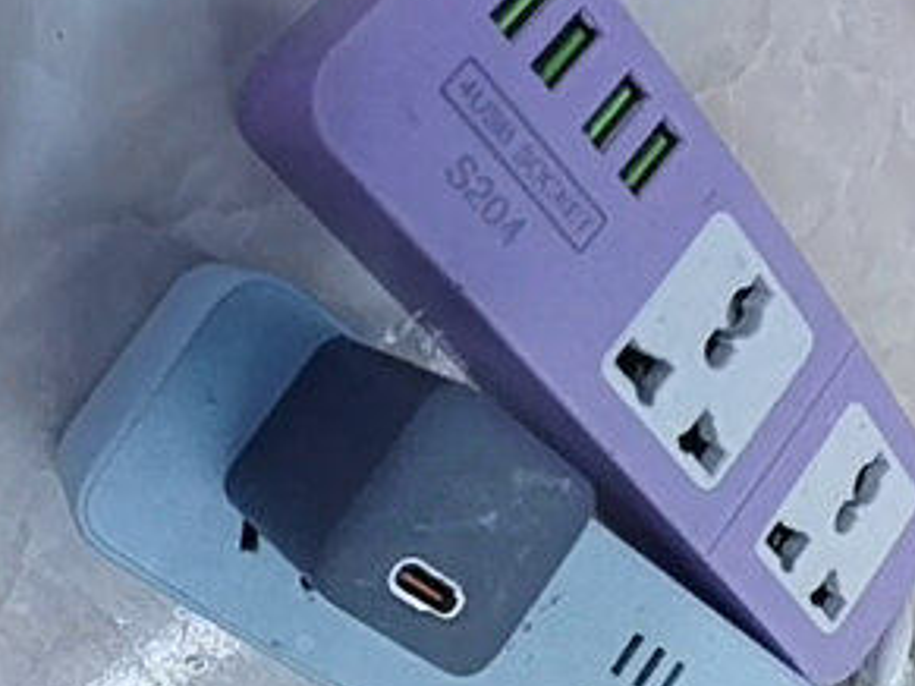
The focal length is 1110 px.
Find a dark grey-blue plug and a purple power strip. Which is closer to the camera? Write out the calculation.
Dark grey-blue plug: at (429, 517), depth: about 11.8 cm
Purple power strip: at (463, 108), depth: about 15.0 cm
Compare the depths: 11.8 < 15.0
Answer: dark grey-blue plug
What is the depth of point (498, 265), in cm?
15.3
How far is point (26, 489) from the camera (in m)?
0.159
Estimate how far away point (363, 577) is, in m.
0.115
